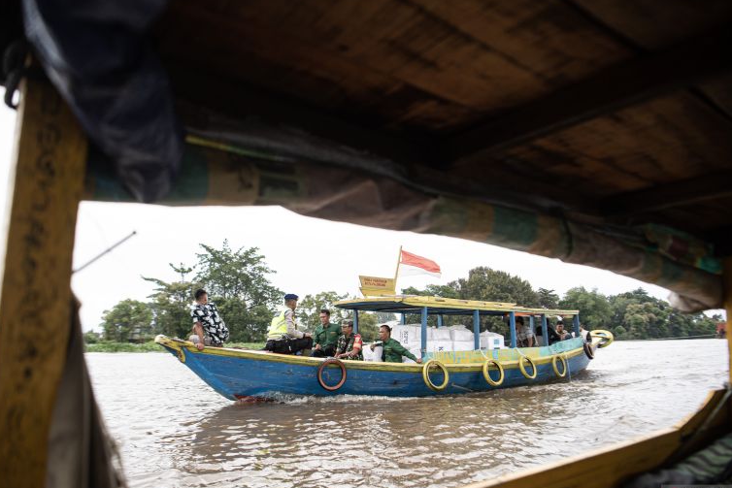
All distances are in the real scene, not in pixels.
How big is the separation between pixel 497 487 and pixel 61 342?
66.4 inches

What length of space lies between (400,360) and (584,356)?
8.19 m

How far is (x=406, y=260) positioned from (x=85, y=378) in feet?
37.0

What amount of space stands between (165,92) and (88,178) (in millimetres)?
418

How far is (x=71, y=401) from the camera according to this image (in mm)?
1246

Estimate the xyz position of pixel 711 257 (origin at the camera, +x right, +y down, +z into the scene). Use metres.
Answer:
(2.70, 0.11, 3.69)

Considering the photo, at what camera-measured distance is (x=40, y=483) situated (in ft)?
3.85

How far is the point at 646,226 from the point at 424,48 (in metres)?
2.47

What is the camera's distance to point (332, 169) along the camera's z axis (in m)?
1.85

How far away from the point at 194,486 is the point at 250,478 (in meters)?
0.61

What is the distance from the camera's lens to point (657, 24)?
1491 mm

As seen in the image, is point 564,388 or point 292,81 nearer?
point 292,81

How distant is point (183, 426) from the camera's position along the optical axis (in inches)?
315

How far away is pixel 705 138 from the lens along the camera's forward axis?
7.22 ft

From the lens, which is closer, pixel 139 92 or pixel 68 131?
pixel 139 92

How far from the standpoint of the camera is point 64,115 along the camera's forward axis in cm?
127

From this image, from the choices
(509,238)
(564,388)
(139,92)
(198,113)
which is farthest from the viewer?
(564,388)

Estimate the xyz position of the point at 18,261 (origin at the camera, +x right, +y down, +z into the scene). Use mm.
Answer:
(-877, 44, 1175)

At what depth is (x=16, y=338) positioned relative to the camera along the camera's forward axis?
3.77ft

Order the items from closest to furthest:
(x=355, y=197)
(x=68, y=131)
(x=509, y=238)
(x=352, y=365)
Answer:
(x=68, y=131) < (x=355, y=197) < (x=509, y=238) < (x=352, y=365)

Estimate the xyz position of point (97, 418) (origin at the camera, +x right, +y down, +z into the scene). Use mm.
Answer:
(-761, 496, 1316)

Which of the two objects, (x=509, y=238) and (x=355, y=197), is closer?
(x=355, y=197)

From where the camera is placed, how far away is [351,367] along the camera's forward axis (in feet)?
28.8
